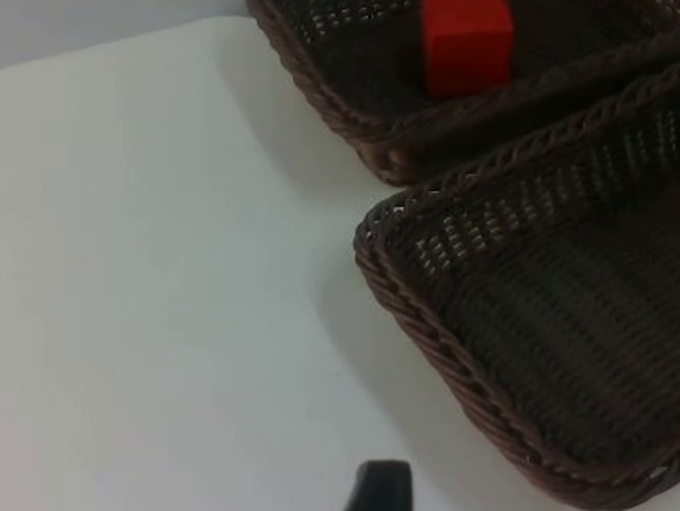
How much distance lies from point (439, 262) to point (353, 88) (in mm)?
166

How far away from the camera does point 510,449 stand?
1.280 ft

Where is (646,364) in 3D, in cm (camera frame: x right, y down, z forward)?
(15.1, 5.4, 47.0)

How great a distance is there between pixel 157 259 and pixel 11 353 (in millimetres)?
93

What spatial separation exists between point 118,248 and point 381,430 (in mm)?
196

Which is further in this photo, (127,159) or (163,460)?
(127,159)

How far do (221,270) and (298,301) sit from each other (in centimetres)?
5.0

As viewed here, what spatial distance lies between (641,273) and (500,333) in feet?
0.286

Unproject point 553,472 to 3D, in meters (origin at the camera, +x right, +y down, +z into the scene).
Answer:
(0.085, 0.086, 0.380)

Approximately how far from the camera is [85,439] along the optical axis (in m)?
0.478

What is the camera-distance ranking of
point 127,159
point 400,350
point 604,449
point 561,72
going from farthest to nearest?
point 127,159
point 561,72
point 400,350
point 604,449

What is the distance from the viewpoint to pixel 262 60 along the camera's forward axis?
2.203 ft

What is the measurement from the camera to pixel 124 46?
0.690 metres

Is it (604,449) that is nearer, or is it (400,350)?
(604,449)

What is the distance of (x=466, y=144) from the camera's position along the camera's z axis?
1.794ft

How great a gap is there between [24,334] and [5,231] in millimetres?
81

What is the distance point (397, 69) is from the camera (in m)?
0.630

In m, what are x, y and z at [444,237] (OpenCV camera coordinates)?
(0.055, -0.009, 0.501)

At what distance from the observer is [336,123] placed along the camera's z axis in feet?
1.709

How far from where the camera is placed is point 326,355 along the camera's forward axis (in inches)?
19.80

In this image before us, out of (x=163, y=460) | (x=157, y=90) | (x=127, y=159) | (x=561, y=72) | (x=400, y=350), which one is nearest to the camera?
(x=163, y=460)

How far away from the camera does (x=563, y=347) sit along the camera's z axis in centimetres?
47.9
